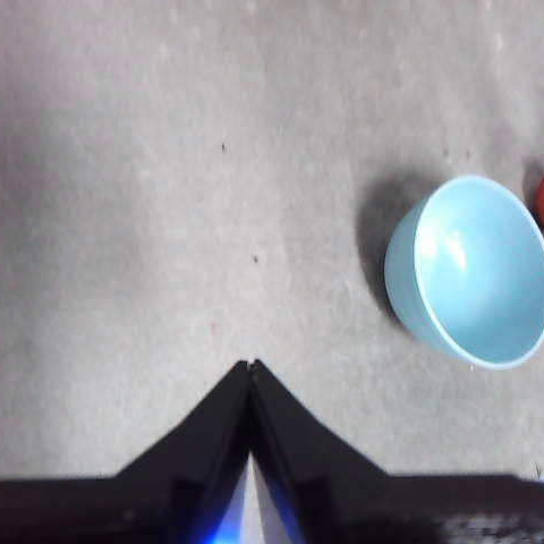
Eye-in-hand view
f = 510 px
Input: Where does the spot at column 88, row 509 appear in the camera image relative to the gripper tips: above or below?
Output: Below.
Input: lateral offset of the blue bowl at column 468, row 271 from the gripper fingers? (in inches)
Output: 6in right.
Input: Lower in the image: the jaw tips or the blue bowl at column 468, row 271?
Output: The jaw tips.
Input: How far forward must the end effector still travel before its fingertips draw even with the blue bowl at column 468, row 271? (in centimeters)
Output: 25cm.
